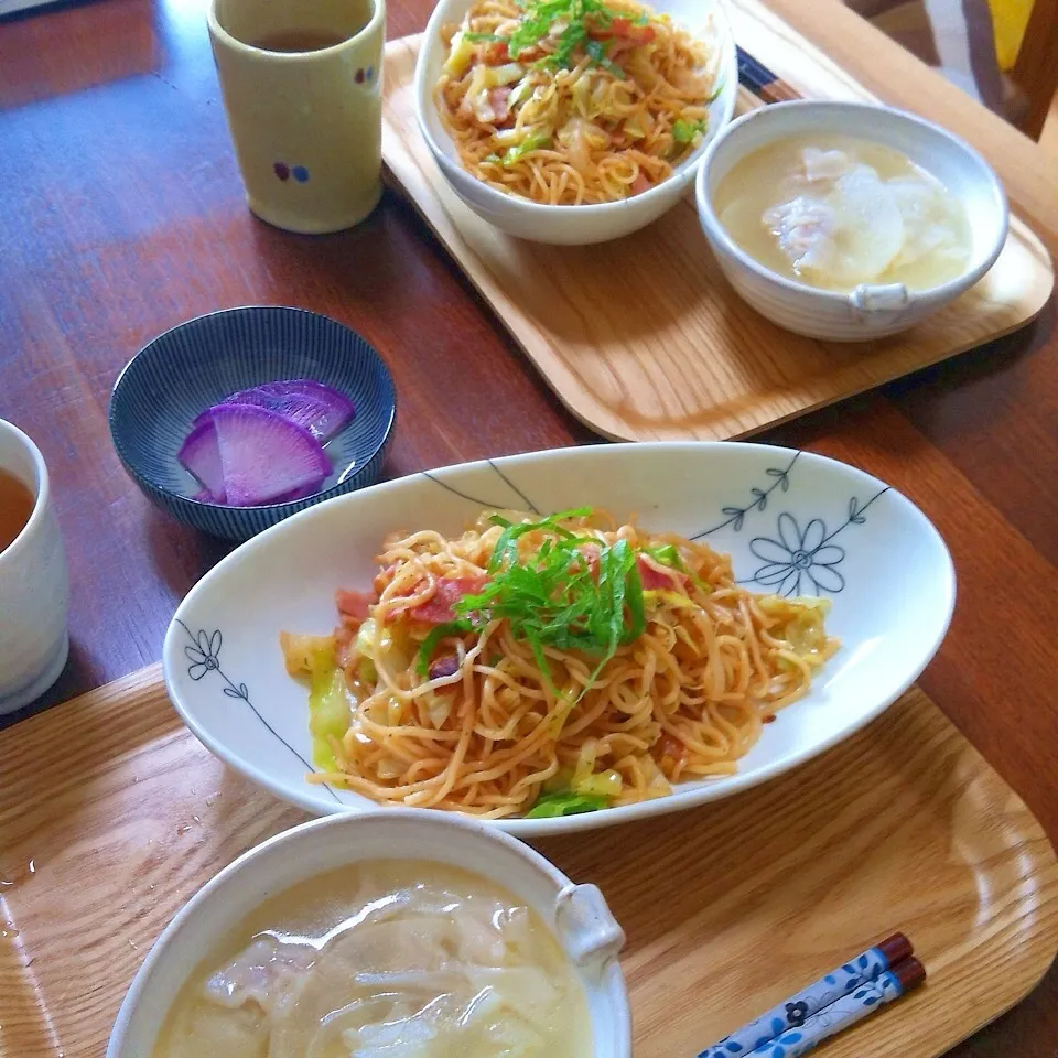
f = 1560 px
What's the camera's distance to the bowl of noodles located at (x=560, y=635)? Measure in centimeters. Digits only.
50.8
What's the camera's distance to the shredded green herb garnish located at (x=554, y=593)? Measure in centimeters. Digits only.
51.3
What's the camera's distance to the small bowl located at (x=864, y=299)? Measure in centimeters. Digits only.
59.4
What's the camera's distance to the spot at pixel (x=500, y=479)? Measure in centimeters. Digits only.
55.9
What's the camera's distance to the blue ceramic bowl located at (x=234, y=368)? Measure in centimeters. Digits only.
61.5
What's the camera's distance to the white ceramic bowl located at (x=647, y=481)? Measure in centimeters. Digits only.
56.8
